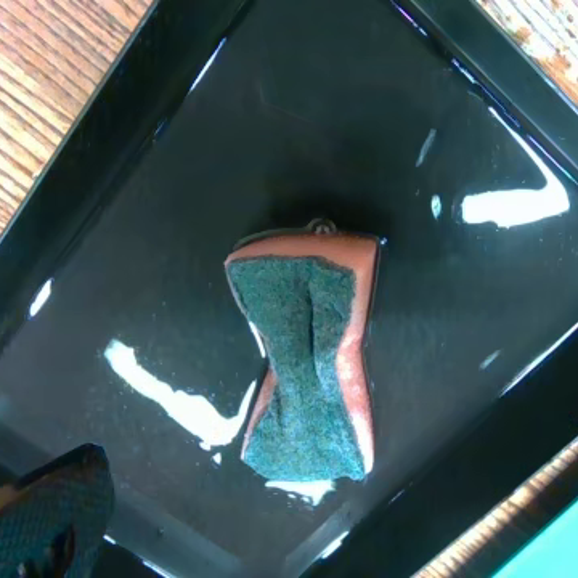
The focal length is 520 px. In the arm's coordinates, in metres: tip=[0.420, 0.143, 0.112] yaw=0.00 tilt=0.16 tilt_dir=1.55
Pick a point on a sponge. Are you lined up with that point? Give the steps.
Sponge: at (304, 362)
Where the gripper would land: (361, 319)
Error right in the image ~ -0.020 m
Error up in the image ~ -0.016 m
Image right, in the arm's axes = (cos(yaw), sin(yaw)) = (cos(0.00), sin(0.00)) = (1.000, 0.000)
Image up, in the arm's axes = (-sin(yaw), cos(yaw)) = (0.000, 1.000)
Move = error right * image right + error up * image up = -0.020 * (1.000, 0.000) + (-0.016) * (0.000, 1.000) = (-0.020, -0.016) m
Target = tip + move = (0.420, 0.143) + (-0.020, -0.016) = (0.400, 0.127) m
Distance to move = sqrt((-0.020)**2 + (-0.016)**2) = 0.026 m
Lined up (within 0.02 m)? 0.026 >= 0.02, so no
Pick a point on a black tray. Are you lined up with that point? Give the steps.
Black tray: at (90, 241)
Where the gripper would land: (361, 319)
Error right in the image ~ -0.104 m
Error up in the image ~ 0.019 m
Image right, in the arm's axes = (cos(yaw), sin(yaw)) = (cos(0.00), sin(0.00)) = (1.000, 0.000)
Image up, in the arm's axes = (-sin(yaw), cos(yaw)) = (0.000, 1.000)
Move = error right * image right + error up * image up = -0.104 * (1.000, 0.000) + 0.019 * (0.000, 1.000) = (-0.104, 0.019) m
Target = tip + move = (0.420, 0.143) + (-0.104, 0.019) = (0.316, 0.162) m
Distance to move = sqrt((-0.104)**2 + 0.019**2) = 0.106 m
Lined up (within 0.02 m)? 0.106 >= 0.02, so no
